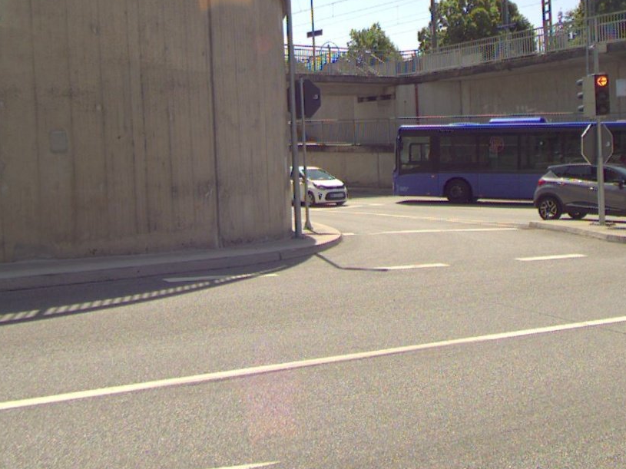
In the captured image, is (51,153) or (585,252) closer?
(51,153)

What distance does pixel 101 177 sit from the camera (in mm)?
10105

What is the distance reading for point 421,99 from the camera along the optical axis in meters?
39.2

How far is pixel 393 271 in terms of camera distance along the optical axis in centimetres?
977

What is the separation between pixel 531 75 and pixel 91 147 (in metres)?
30.0

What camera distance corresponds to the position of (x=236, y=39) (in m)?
12.8

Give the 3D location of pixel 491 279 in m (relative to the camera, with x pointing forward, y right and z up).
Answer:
(9.26, 2.13, -0.50)

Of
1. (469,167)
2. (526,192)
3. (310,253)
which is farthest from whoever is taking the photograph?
(469,167)

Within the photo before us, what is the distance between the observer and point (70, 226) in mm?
9772

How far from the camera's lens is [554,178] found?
69.6ft

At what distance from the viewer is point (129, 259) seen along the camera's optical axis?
30.3ft

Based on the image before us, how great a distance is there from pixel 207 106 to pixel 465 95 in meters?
28.8

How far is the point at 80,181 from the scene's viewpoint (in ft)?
32.3

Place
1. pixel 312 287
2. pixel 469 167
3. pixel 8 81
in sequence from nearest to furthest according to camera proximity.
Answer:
1. pixel 312 287
2. pixel 8 81
3. pixel 469 167

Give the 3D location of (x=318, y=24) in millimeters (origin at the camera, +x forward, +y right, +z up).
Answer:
(47025, 331, 12747)

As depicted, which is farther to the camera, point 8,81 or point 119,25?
point 119,25

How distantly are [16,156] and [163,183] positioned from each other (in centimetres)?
240

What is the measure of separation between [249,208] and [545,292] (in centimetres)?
627

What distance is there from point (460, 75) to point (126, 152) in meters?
30.7

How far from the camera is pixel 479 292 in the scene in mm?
8231

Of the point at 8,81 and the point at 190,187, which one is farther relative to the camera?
the point at 190,187

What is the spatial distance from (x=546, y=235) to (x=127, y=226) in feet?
27.2

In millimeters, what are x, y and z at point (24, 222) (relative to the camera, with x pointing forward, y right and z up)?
(9307, -3617, 137)
